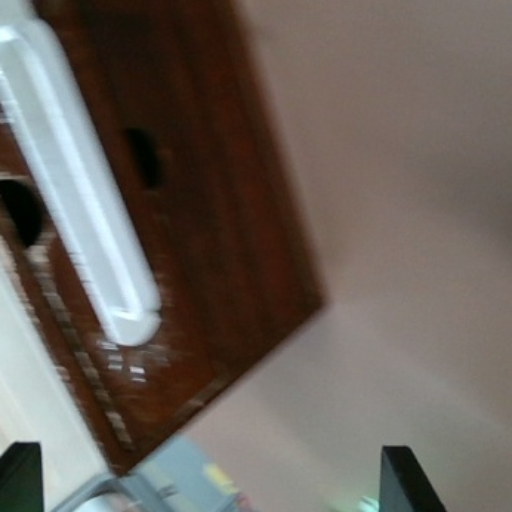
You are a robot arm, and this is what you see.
<question>Should you shift left or right to be lined up with the white bar handle?
1) left
2) right</question>
<answer>1</answer>
<question>Along the gripper's pointing direction, how far is the fingertip plane from the white bar handle?
1) 30.7 centimetres
2) 15.2 centimetres</question>
<answer>2</answer>
